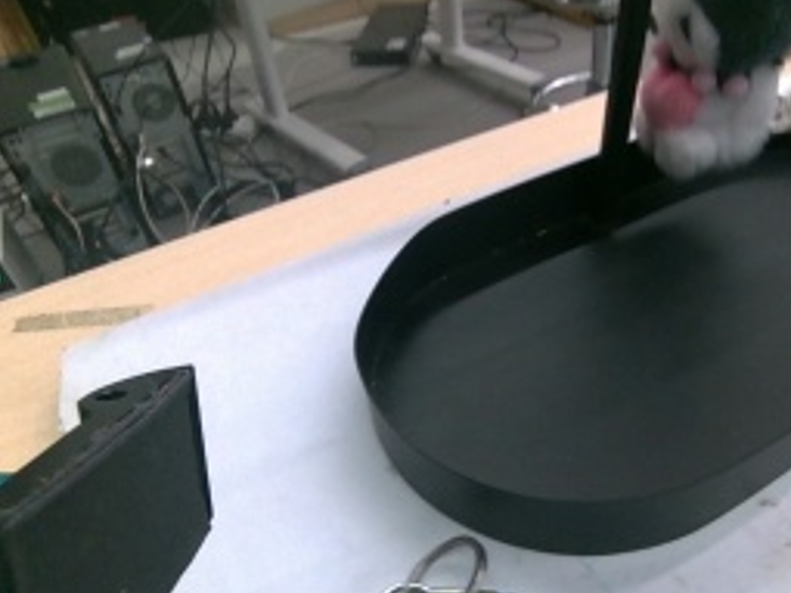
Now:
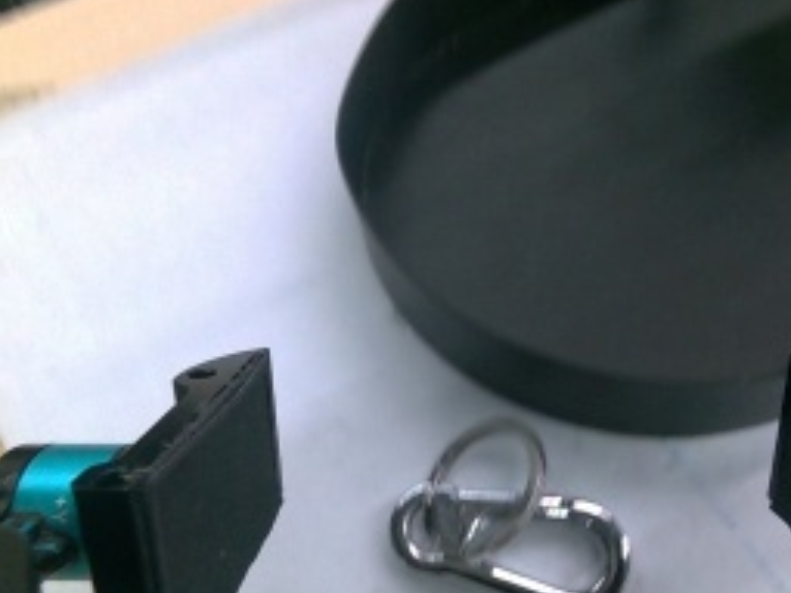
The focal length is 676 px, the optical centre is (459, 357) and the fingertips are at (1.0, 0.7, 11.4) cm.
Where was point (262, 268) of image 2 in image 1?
[295, 434]
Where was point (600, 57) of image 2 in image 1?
[547, 291]
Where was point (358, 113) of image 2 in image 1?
[371, 327]
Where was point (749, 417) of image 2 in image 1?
[647, 537]
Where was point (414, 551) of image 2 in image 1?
out of view
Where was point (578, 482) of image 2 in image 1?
[517, 586]
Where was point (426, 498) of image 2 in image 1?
[402, 592]
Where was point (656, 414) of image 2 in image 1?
[574, 531]
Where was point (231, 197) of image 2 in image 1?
[276, 384]
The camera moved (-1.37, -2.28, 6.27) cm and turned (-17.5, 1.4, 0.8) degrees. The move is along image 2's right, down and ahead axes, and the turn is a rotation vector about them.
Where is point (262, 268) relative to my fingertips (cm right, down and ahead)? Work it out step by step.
Match in image 1: (295, 434)
Lens distortion: small
With the camera's turn undone = (295, 434) rotated by (17.5, -1.4, -0.8) degrees = (275, 228)
Disparity in y = 228 - 268 = -40 px
Pixels from centre = 228 - 357 = -129 px
Depth = (focal length * move down - pixels from centre * move ahead) / disparity = (676 * (-2.28) - (-129) * 6.27) / (-40) = (-1541.28 - (-808.83)) / (-40) = -732.45 / (-40) = 18.3 cm
Right of the camera = (x - centre x) * depth / focal length = (262 - 459) * 18.3 / 676 = -5.3 cm
Down from the camera = (y - centre y) * depth / focal length = (268 - 357) * 18.3 / 676 = -2.4 cm
From the fingertips = (right, down, depth) - fingertips = (-5.3, -2.4, 18.3) - (1.0, 0.7, 11.4) = (-6.3, -3.1, 6.9) cm
Between the fingers? no
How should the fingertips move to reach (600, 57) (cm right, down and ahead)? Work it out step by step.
Match in image 1: (547, 291)
Lens distortion: small
With the camera's turn undone = (547, 291) rotated by (17.5, -1.4, -0.8) degrees = (534, 68)
Disparity in x = 534 - 600 = -66 px
Pixels from centre = 534 - 459 = 75 px
Depth = (focal length * move right - pixels from centre * move ahead) / disparity = (676 * (-1.37) - 75 * 6.27) / (-66) = (-926.12 - 470.25) / (-66) = -1396.37 / (-66) = 21.2 cm
Right of the camera = (x - centre x) * depth / focal length = (600 - 459) * 21.2 / 676 = 4.4 cm
Down from the camera = (y - centre y) * depth / focal length = (57 - 357) * 21.2 / 676 = -9.4 cm
From the fingertips = (right, down, depth) - fingertips = (4.4, -9.4, 21.2) - (1.0, 0.7, 11.4) = (3.4, -10.1, 9.8) cm
Between the fingers? no
